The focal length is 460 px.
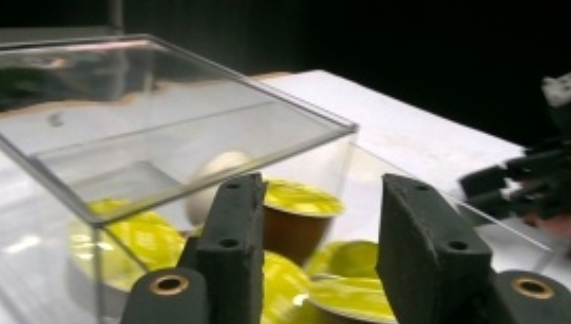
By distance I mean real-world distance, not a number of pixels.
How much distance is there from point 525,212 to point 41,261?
33.7cm

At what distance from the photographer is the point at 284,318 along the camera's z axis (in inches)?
7.03

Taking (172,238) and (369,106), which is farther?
(369,106)

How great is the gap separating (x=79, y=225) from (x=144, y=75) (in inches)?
8.75

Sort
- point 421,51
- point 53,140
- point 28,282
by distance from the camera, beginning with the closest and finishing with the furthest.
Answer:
point 28,282 → point 53,140 → point 421,51

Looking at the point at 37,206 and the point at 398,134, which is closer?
the point at 37,206

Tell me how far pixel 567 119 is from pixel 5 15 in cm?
199.1

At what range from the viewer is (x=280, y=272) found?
7.58 inches

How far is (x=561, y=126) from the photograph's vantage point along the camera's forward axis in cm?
35.0

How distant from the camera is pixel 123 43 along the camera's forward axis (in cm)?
33.2

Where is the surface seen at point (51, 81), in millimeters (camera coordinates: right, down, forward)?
(-154, -53, 301)

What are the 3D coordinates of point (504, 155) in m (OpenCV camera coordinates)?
(0.269, -0.007, 0.569)

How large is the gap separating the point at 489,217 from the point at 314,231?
0.726ft

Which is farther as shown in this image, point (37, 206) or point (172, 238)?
point (172, 238)

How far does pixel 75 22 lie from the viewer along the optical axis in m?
2.005

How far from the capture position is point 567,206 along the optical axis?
0.344 meters

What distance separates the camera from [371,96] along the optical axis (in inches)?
27.35

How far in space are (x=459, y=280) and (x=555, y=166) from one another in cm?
38.1

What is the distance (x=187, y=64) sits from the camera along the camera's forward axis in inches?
12.70

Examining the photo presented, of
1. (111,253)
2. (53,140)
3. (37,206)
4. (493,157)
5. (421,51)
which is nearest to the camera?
(111,253)

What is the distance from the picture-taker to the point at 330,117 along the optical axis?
0.847ft

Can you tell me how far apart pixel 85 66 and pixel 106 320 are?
210mm

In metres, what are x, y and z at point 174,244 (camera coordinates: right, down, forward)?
(-0.052, 0.038, 0.210)
